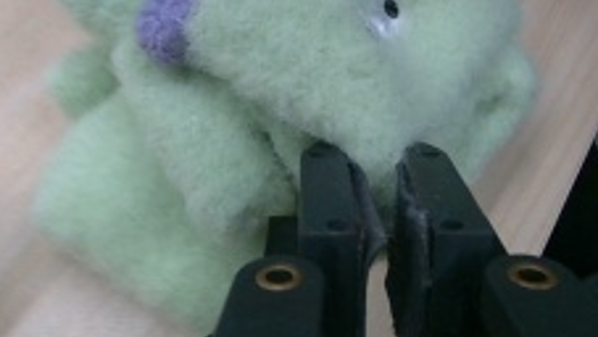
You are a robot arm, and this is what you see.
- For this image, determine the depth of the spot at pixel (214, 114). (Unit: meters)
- The spot at pixel (214, 114) sits about 0.117 meters away.
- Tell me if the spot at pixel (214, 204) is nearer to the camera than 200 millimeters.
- Yes.
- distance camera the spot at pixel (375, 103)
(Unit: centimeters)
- Approximately 9.5 centimeters.
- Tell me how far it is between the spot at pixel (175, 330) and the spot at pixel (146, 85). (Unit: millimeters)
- roughly 58 millimeters
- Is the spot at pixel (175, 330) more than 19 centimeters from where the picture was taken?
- No.
